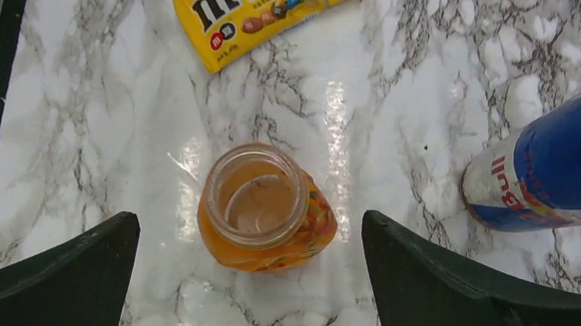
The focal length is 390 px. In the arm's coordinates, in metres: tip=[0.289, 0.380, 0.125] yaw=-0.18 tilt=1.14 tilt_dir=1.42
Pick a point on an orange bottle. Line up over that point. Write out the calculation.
Orange bottle: pixel (265, 216)
Going straight down, the gripper lands at: (248, 221)
Offset right in the image ≈ 0.006 m
Offset up in the image ≈ 0.001 m
Image right, in the arm's axes = (cos(yaw), sin(yaw)) = (cos(-0.18), sin(-0.18)) = (0.984, -0.179)
Image up, in the arm's axes = (-sin(yaw), cos(yaw)) = (0.179, 0.984)
Move = offset right × image right + offset up × image up = 0.006 × (0.984, -0.179) + 0.001 × (0.179, 0.984) = (0.006, 0.000) m
New position = tip + move = (0.289, 0.380) + (0.006, 0.000) = (0.295, 0.380) m
Distance to move = √(0.006² + 0.000²) = 0.006 m
Lined up before moving (within 0.02 m)? 0.006 < 0.02, so yes
